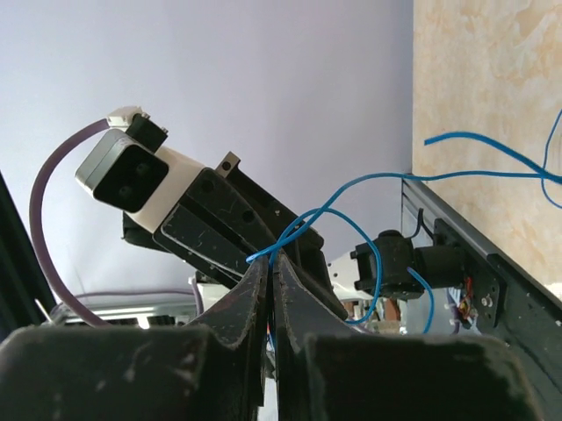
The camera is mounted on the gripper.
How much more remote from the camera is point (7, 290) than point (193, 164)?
Roughly 0.622 metres
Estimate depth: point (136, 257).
Roughly 0.865 metres
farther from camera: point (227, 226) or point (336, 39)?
Point (336, 39)
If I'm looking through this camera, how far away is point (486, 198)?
Roughly 0.426 metres
